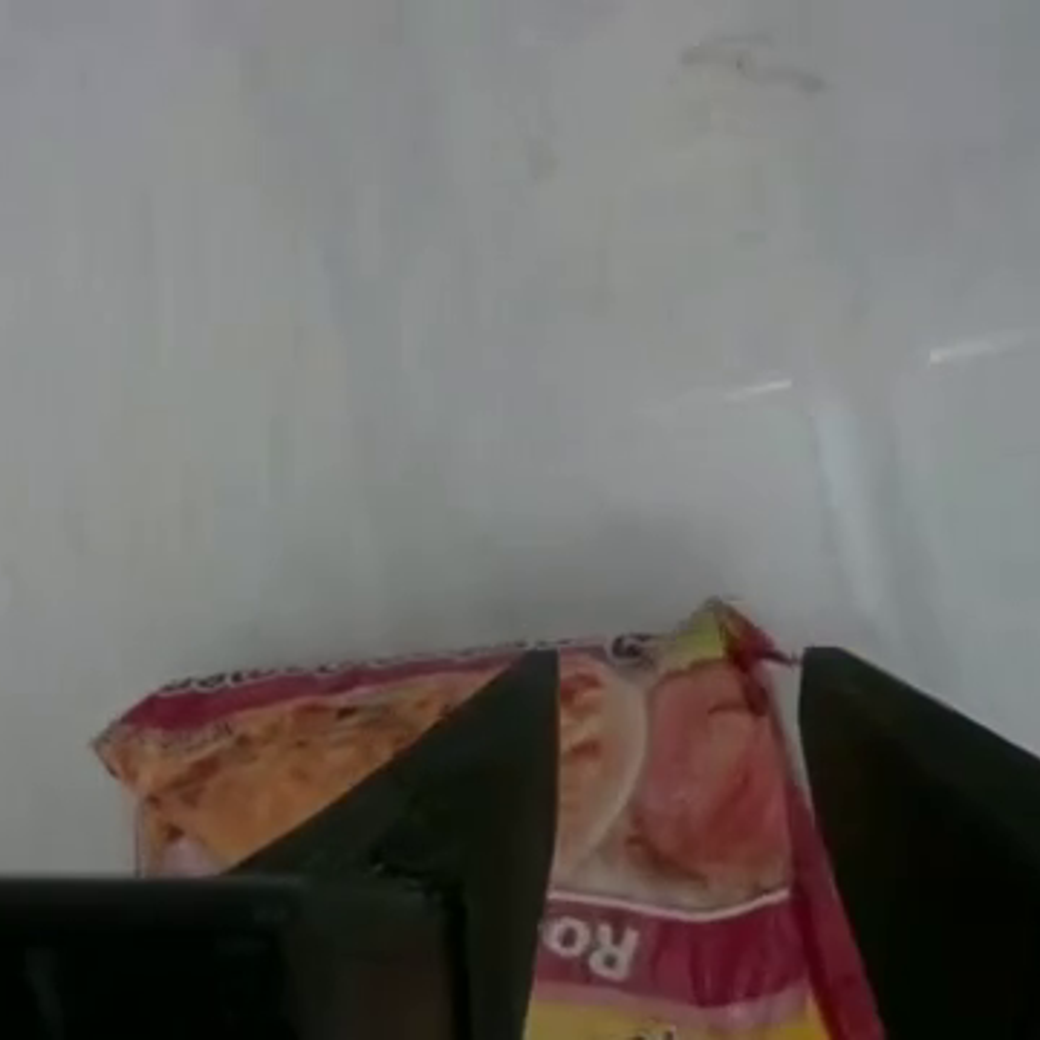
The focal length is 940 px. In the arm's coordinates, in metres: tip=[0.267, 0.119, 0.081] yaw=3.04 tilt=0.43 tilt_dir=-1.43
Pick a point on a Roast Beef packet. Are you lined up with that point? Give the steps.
Roast Beef packet: at (671, 810)
Going straight down, the gripper lands at: (681, 649)
Offset right in the picture ≈ -0.002 m
Offset up in the picture ≈ -0.025 m
Picture right, in the arm's axes = (cos(yaw), sin(yaw)) = (cos(3.04), sin(3.04)) = (-0.995, 0.101)
Picture up, in the arm's axes = (-sin(yaw), cos(yaw)) = (-0.101, -0.995)
Move = offset right × picture right + offset up × picture up = -0.002 × (-0.995, 0.101) + (-0.025) × (-0.101, -0.995) = (0.005, 0.025) m
Goal = tip + move = (0.267, 0.119) + (0.005, 0.025) = (0.272, 0.144) m
Distance to move = √(0.005² + 0.025²) = 0.025 m
Lined up (within 0.02 m)? 0.025 ≥ 0.02, so no
